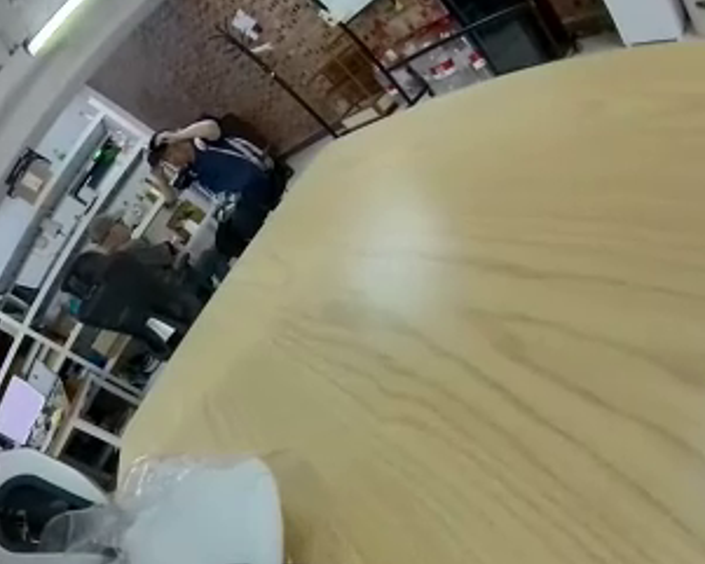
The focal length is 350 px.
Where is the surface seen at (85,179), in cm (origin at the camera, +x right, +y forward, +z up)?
(-230.6, 272.4, 109.2)

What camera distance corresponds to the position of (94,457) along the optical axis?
8.630 ft

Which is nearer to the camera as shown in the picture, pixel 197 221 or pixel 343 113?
pixel 197 221

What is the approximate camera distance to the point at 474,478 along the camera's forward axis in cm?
11.6

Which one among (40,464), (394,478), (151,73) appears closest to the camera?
(394,478)

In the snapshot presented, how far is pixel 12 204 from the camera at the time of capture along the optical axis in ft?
10.302

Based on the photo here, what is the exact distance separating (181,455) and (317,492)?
0.658 ft

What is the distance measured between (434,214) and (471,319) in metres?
0.103

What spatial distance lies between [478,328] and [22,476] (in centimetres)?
29.8

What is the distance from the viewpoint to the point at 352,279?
10.63 inches

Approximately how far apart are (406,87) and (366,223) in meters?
3.112

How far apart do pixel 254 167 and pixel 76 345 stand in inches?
87.63

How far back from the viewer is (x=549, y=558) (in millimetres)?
82

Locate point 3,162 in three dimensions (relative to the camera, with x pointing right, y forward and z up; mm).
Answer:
(-3109, 2436, 1413)

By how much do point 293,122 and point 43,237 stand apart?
3260 millimetres

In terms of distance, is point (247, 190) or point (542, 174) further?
point (247, 190)

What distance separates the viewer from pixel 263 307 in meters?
0.358

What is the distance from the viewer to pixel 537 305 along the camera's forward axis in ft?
0.498

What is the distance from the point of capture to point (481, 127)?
28.9 cm

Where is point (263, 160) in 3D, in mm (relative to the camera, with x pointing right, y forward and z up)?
(-590, 2502, 874)

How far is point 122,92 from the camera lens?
208.66 inches

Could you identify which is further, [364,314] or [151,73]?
[151,73]

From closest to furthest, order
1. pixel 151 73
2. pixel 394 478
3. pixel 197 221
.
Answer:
pixel 394 478 < pixel 197 221 < pixel 151 73
